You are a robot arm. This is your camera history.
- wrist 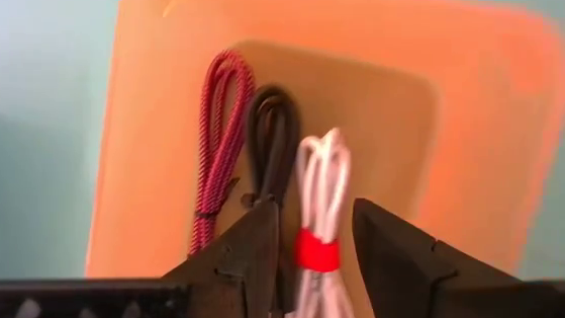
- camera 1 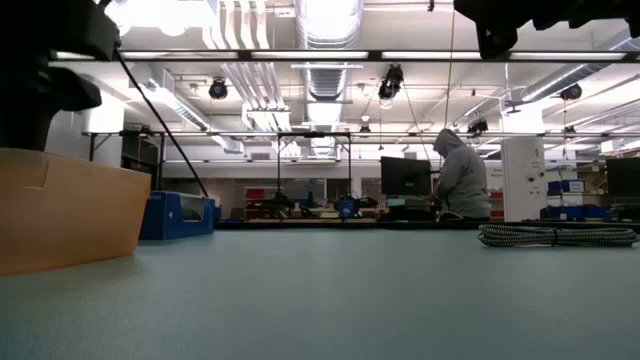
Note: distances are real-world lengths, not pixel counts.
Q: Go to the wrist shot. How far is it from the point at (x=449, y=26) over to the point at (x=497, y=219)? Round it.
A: 4 in.
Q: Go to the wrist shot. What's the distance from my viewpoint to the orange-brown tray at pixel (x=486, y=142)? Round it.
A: 6 in.
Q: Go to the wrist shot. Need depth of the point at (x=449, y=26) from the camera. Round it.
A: 6 in.
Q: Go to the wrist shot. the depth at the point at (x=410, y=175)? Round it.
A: 7 in.
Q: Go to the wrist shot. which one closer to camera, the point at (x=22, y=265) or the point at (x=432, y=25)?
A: The point at (x=432, y=25).
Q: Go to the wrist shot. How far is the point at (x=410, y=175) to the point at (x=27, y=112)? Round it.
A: 8 in.
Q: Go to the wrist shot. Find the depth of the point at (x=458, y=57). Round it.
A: 6 in.
